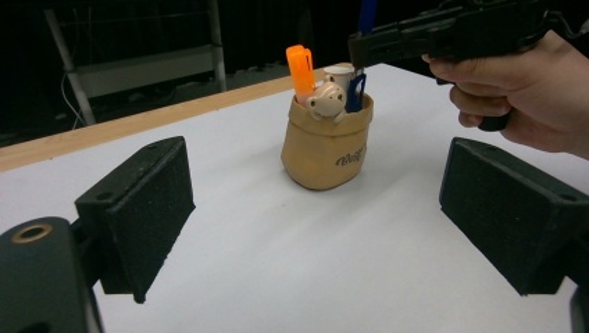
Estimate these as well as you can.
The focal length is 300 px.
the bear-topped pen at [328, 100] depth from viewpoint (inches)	9.2
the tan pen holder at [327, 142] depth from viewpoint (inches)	10.3
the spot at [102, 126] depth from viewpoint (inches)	16.4
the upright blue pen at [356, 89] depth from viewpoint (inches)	10.6
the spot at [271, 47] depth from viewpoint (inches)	100.4
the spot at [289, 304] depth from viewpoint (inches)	7.7
